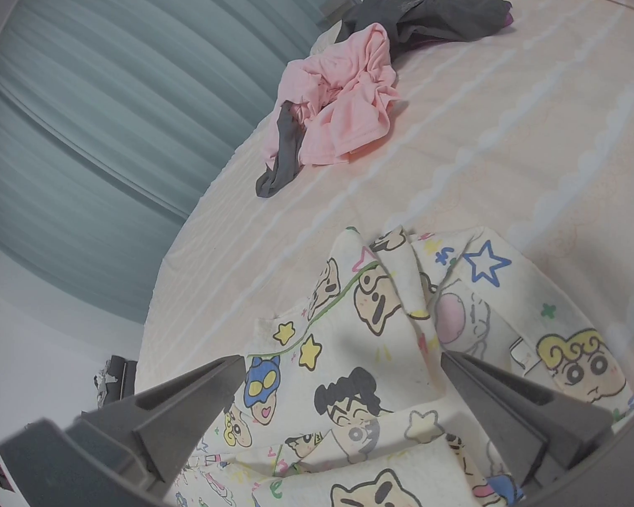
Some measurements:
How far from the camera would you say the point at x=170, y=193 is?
About 135.0 centimeters
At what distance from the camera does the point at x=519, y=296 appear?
About 8.2 centimeters
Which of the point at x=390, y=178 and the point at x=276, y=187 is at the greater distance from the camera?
The point at x=276, y=187
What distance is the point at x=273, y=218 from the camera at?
About 32.6 centimeters
